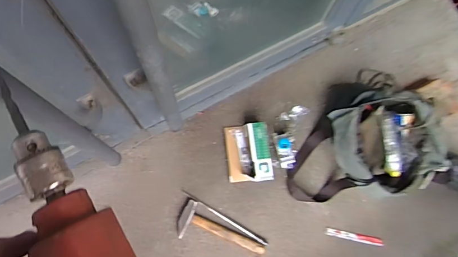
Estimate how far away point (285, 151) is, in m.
0.930
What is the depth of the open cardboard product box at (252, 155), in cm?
101.3
